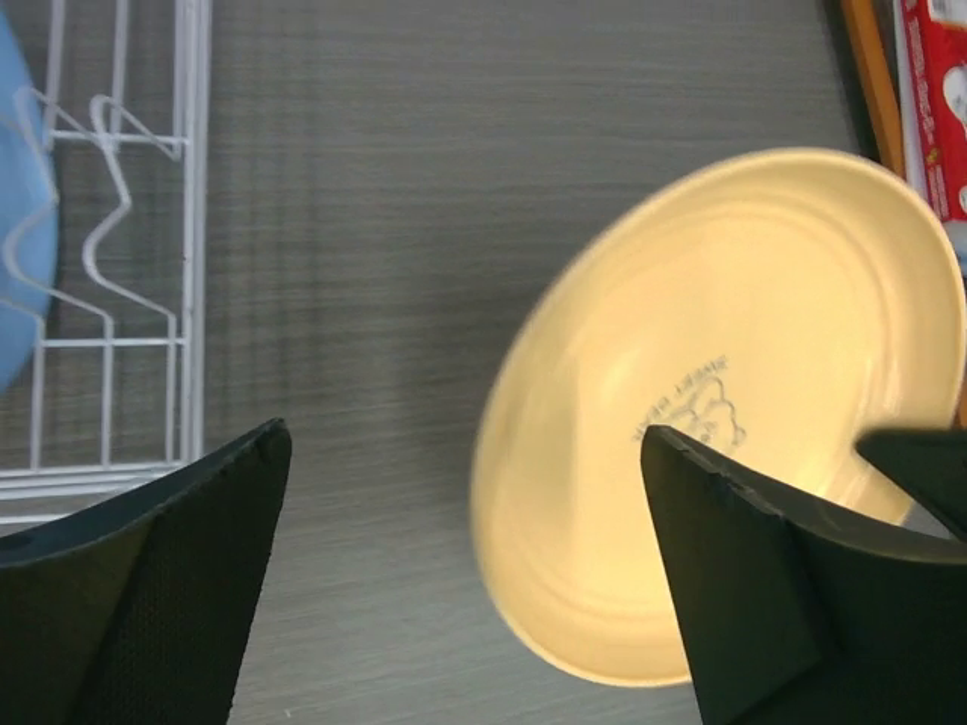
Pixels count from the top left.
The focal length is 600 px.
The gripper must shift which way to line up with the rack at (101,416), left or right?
left

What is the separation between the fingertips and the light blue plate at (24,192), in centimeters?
around 27.4 cm

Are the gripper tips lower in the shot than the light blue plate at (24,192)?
yes

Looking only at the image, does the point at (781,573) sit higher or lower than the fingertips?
lower

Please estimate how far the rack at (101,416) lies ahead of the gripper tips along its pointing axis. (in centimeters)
around 9.5 cm

